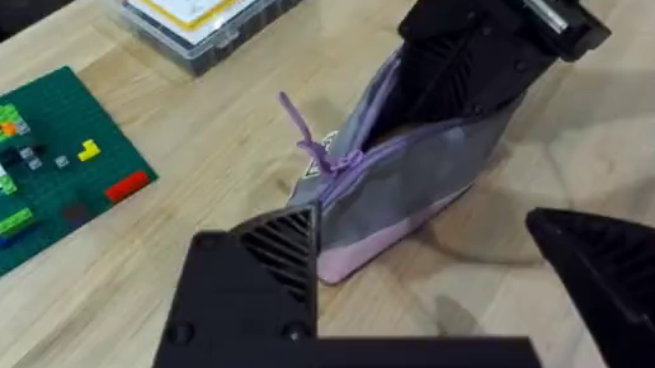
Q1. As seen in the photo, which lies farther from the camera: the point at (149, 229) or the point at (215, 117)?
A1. The point at (215, 117) sits farther back.

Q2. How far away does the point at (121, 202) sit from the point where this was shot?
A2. Approximately 14.4 inches.

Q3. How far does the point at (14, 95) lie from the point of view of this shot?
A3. Looks like 16.0 inches.

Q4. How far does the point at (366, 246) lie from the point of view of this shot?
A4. It's about 13.1 inches away.

